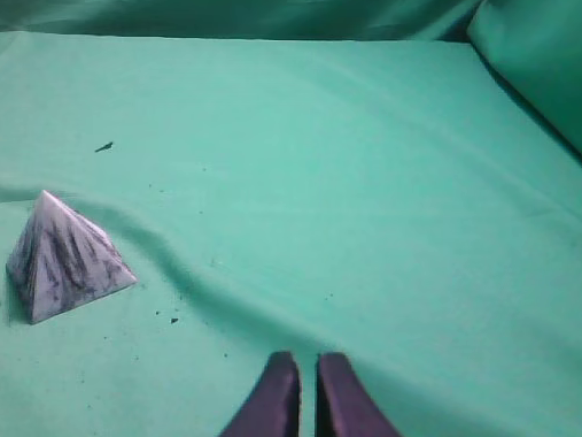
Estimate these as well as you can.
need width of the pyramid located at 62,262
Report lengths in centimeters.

6.3

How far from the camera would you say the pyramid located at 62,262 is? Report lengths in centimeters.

31.8

